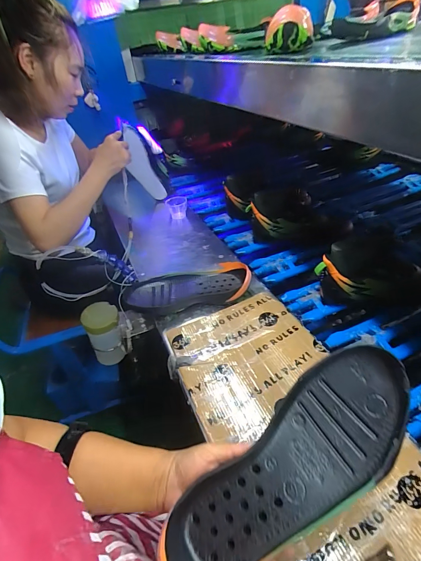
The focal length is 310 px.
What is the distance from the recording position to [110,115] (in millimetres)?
1229

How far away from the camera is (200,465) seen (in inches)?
12.72

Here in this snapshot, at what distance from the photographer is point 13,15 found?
65.6 cm

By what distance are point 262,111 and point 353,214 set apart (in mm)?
539

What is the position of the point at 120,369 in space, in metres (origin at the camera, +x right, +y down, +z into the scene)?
(-0.340, 0.337, 1.166)

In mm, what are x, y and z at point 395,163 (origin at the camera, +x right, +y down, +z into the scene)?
(690, -437, 1148)

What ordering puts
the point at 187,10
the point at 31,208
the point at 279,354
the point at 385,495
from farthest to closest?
the point at 187,10 > the point at 31,208 > the point at 279,354 > the point at 385,495

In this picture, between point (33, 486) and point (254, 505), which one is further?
point (254, 505)

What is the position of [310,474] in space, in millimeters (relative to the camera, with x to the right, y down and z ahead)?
(96, 186, 294)

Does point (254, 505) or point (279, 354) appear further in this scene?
point (279, 354)

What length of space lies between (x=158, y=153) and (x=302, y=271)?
583 millimetres

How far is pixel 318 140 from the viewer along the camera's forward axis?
131.6 cm

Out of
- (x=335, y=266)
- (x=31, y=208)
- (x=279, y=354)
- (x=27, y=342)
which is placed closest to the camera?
(x=279, y=354)

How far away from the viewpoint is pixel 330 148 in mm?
1225

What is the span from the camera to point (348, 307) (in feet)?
2.081

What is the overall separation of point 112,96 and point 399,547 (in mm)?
1460

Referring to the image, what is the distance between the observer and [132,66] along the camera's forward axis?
46.64 inches

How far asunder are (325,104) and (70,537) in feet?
1.723

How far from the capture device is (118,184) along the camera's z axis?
1.092 metres

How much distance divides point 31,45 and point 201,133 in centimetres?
95.2

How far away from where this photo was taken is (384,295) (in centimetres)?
61.4

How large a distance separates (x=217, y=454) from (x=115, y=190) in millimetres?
980

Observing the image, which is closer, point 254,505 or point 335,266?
point 254,505
